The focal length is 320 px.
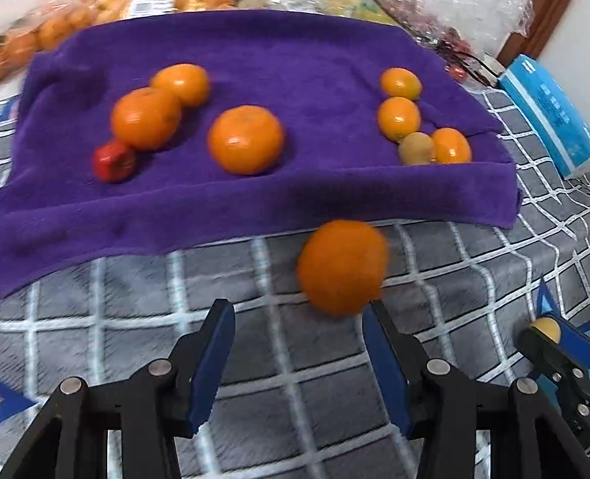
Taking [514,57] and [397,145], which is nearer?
[397,145]

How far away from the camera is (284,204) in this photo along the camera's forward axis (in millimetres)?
145

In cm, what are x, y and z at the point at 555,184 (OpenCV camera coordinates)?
(27.1, -5.5, 24.1)

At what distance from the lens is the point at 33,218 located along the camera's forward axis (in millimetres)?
105

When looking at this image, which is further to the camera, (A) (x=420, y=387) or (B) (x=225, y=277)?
(B) (x=225, y=277)

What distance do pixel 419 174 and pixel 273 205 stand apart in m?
0.083

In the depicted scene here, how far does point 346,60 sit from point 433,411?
0.292 metres

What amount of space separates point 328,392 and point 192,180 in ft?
0.431

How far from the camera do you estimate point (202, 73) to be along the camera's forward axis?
18.0 centimetres

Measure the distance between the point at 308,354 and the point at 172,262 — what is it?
3.09 inches

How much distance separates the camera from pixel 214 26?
22.7cm

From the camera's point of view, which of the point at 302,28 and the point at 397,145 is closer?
the point at 397,145

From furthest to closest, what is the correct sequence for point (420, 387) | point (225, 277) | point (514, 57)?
point (514, 57), point (225, 277), point (420, 387)

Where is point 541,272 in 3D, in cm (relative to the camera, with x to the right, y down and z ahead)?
(17.6, 2.6, 17.4)

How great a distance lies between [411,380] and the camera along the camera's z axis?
71mm

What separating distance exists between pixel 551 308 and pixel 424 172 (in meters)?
0.151

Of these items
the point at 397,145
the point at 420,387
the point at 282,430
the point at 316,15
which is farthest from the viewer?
the point at 316,15

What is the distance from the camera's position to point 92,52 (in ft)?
0.613

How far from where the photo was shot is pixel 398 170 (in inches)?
6.19

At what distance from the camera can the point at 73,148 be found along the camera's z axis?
15.2 centimetres

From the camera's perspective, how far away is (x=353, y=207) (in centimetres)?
16.3

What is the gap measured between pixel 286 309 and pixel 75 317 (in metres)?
0.104

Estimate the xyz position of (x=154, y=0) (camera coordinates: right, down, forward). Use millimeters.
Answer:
(-144, -240, 226)
